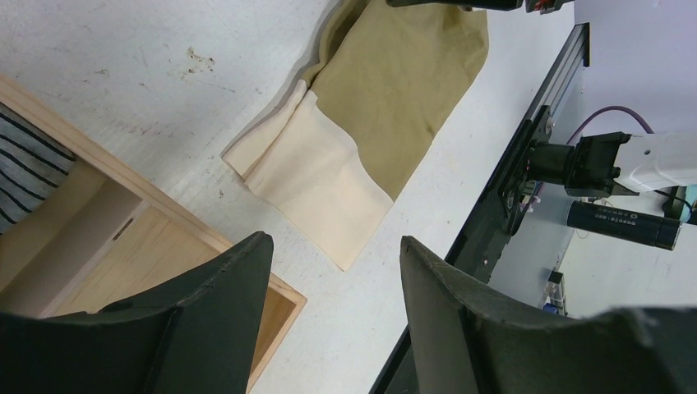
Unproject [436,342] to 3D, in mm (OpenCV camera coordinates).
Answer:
(22, 35, 87)

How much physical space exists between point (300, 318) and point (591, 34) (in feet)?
2.443

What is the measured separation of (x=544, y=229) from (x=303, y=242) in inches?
26.24

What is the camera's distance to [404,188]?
0.349m

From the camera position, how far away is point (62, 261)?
0.466ft

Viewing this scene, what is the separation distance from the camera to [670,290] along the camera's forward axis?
6.531 ft

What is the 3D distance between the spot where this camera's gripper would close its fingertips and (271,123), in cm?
11.0

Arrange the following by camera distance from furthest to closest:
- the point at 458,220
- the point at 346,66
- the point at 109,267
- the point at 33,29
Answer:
1. the point at 458,220
2. the point at 346,66
3. the point at 109,267
4. the point at 33,29

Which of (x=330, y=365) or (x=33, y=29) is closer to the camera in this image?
(x=33, y=29)

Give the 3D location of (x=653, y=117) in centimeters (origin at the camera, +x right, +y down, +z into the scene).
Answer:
(62.4, -17.0, 71.3)

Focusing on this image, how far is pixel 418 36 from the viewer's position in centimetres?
30.7

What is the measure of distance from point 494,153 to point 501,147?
24mm

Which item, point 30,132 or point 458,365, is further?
point 30,132

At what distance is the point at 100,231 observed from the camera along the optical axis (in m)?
0.138

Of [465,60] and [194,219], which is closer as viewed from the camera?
[194,219]

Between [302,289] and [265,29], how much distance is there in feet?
0.608

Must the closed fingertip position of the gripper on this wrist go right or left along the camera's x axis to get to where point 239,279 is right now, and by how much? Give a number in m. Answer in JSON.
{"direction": "left", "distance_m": 0.027}

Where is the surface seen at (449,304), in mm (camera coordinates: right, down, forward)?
(22, 22, 77)

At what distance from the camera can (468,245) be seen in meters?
0.492

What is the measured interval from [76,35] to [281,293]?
15.4 cm

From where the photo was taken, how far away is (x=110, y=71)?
0.161 meters

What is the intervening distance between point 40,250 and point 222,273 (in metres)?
0.121

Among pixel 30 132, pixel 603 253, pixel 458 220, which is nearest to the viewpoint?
pixel 30 132

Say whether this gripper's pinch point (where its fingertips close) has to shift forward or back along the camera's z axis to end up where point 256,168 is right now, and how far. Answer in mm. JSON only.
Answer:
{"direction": "forward", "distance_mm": 78}

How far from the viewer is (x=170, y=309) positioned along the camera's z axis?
0.071 m

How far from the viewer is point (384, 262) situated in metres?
0.353

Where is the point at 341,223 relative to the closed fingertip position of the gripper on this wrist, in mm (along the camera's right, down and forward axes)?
(1, 1, 139)
